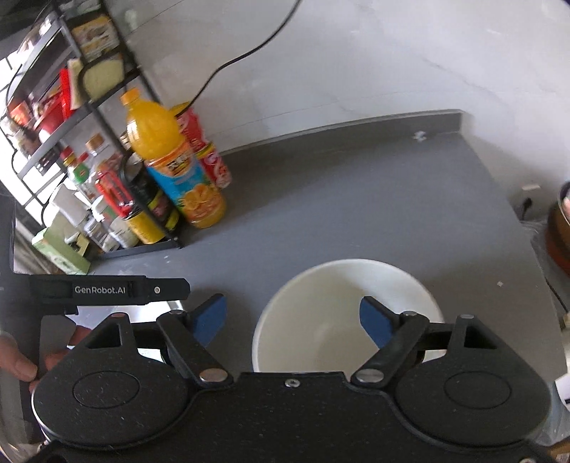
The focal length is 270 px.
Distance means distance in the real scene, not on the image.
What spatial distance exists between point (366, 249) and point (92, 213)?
629mm

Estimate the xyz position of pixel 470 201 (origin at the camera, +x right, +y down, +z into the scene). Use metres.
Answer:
(0.286, -0.055, 0.354)

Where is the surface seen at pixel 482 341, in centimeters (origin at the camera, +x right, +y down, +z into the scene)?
(6.5, 3.6, 6.8)

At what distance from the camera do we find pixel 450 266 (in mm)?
306

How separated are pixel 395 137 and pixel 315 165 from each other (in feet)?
0.60

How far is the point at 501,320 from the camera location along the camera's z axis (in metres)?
0.24

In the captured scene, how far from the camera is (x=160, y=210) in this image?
17.75 inches

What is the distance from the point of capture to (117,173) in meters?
0.39

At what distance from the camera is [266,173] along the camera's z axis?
54.7cm

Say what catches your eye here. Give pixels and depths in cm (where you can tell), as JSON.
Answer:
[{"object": "cable", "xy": [254, 50]}, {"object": "white bowl", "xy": [331, 310], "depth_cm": 27.0}, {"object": "red can", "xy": [207, 150], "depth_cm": 49.4}, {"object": "plates", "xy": [142, 313], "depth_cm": 38.9}]

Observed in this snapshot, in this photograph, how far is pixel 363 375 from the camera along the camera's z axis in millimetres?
56

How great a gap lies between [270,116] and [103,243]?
489mm

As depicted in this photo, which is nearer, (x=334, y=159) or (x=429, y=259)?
(x=429, y=259)

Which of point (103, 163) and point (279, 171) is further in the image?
point (279, 171)

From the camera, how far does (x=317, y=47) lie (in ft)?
1.25

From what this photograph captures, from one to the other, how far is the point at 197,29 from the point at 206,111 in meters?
0.18

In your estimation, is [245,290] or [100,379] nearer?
[100,379]

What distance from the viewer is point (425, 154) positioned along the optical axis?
446 millimetres
